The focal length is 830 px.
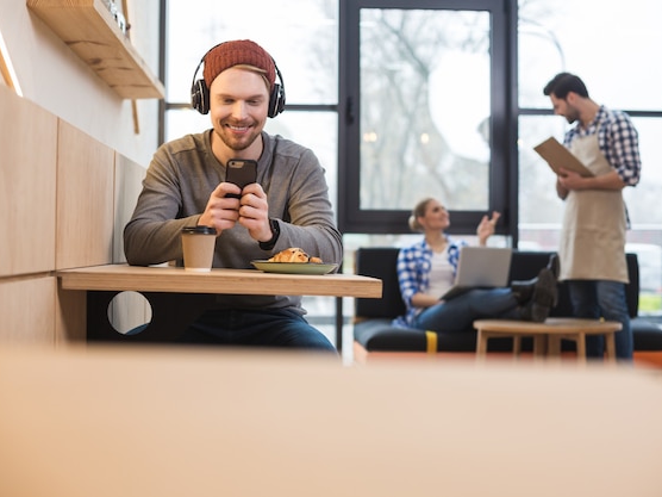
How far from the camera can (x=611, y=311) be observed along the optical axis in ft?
12.7

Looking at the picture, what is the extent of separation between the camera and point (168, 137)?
5.26 meters

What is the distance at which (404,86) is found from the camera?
17.3ft

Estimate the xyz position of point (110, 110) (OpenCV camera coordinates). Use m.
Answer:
(-0.98, -0.61, 3.73)

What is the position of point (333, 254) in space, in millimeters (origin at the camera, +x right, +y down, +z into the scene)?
(7, 15, 2063)

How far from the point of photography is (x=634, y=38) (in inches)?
211

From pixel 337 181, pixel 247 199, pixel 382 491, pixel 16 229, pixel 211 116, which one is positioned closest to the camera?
pixel 382 491

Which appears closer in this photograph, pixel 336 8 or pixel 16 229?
pixel 16 229

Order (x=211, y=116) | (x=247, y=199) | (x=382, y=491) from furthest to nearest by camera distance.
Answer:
(x=211, y=116) → (x=247, y=199) → (x=382, y=491)

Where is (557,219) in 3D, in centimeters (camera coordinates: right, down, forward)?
(146, -18, 535)

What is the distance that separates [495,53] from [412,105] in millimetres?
620

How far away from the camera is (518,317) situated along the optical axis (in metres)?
4.16

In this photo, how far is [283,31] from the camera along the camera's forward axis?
5296 mm

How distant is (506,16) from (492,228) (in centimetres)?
139

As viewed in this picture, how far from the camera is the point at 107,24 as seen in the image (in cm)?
279

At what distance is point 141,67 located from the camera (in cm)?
337

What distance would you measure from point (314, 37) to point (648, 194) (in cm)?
239

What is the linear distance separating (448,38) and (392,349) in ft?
7.30

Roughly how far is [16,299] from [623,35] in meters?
4.87

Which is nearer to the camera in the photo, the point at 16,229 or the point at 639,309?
the point at 16,229

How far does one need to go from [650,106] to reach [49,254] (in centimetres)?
466

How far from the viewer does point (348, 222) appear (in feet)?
17.1

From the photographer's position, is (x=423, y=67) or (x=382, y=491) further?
(x=423, y=67)
